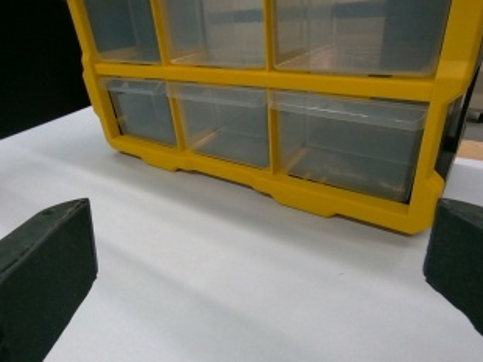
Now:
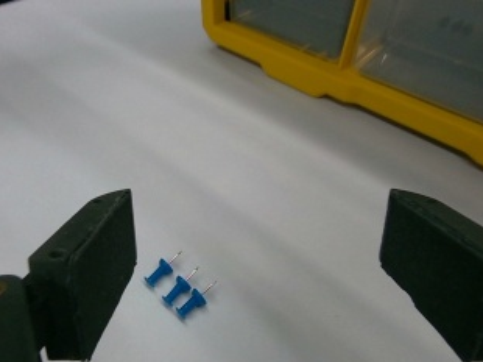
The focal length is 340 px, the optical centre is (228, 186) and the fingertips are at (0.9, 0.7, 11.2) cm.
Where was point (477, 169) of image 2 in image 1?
[259, 194]
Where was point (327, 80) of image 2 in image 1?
[175, 159]
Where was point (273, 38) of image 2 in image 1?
[147, 140]
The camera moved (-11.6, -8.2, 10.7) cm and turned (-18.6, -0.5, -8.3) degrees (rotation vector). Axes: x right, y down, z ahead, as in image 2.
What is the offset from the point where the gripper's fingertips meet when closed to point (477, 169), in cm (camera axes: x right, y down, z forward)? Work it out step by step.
In image 1: (259, 194)
Lens distortion: small
Without the rotation = (259, 194) rotated by (18.6, 0.5, 8.3) degrees = (270, 86)
Disparity in x = 270 - 477 = -207 px
Pixels from centre = 270 - 228 = 42 px
Depth = (focal length * move right - pixels from centre * move ahead) / disparity = (340 * (-11.6) - 42 * 10.7) / (-207) = (-3944 - 449.4) / (-207) = -4393.4 / (-207) = 21.2 cm
Right of the camera ~ 15.7 cm
Down from the camera ~ -1.1 cm
Offset = (right, down, depth) - fingertips = (15.7, -1.1, 21.2) - (0.9, 0.7, 11.2) = (14.8, -1.8, 10.0) cm
Between the fingers? no
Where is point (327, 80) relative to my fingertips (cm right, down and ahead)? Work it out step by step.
In image 1: (175, 159)
Lens distortion: small
Without the rotation = (175, 159) rotated by (18.6, 0.5, 8.3) degrees = (187, 33)
Disparity in x = 187 - 327 = -140 px
Pixels from centre = 187 - 228 = -41 px
Depth = (focal length * move right - pixels from centre * move ahead) / disparity = (340 * (-11.6) - (-41) * 10.7) / (-140) = (-3944 - (-438.7)) / (-140) = -3505.3 / (-140) = 25.0 cm
Right of the camera ~ 7.4 cm
Down from the camera ~ -7.9 cm
Offset = (right, down, depth) - fingertips = (7.4, -7.9, 25.0) - (0.9, 0.7, 11.2) = (6.5, -8.6, 13.8) cm
Between the fingers? no
